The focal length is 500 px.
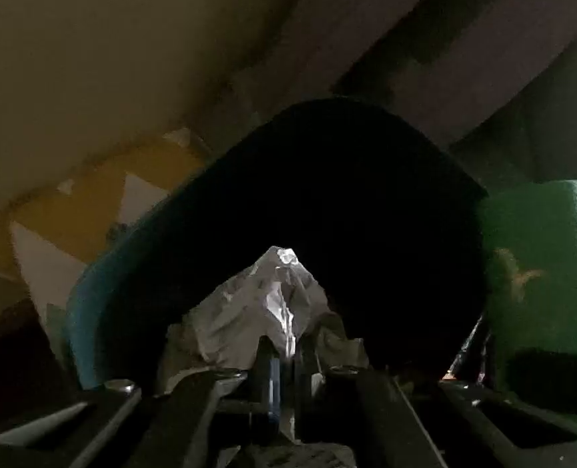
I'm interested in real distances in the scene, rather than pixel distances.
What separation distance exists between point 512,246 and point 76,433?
141 millimetres

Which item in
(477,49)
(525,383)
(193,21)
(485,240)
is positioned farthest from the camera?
(193,21)

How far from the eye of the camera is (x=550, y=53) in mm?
266

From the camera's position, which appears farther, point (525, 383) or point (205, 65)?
point (205, 65)

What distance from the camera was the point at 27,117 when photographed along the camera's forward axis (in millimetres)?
399

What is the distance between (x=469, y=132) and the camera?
0.322 meters

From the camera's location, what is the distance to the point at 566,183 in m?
0.147

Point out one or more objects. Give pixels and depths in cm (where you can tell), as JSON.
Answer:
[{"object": "teal plastic waste bin", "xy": [104, 309], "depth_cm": 22.8}, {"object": "crumpled white paper wad", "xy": [270, 317]}]

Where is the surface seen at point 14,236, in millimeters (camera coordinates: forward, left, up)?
(494, 303, -3)

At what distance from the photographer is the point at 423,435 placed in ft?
0.247

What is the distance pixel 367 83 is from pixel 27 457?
1.202ft

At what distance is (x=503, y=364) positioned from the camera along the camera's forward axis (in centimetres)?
15.5

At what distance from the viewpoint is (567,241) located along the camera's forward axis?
14.3 centimetres

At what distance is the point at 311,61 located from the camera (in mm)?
369

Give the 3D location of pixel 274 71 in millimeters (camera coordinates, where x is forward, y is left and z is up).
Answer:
(405, 12, 136)

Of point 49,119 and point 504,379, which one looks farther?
point 49,119

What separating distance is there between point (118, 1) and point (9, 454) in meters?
0.370

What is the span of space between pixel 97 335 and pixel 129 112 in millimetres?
321
